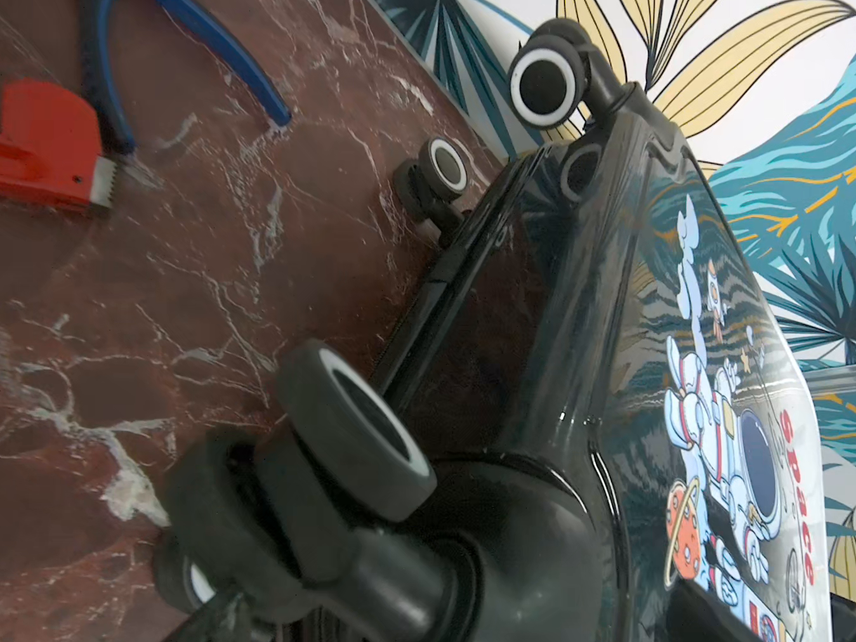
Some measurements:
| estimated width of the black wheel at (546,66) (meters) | 0.053 |
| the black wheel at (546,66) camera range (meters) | 0.287 |
